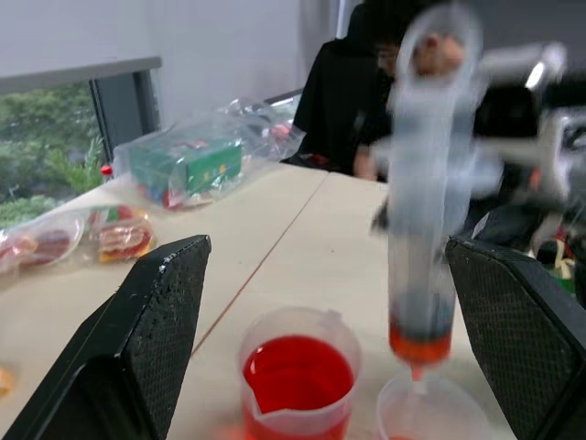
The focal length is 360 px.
**Question:** The point at x=447, y=150 or the point at x=154, y=97, farther from camera?
**Answer:** point at x=154, y=97

**Question:** From the camera's point of view, is the point at x=233, y=106 more than 400 millimetres away? Yes or no?
**Answer:** yes

**Question:** Need the closer of the point at x=227, y=287 and the point at x=333, y=376 to the camera.
**Answer:** point at x=333, y=376

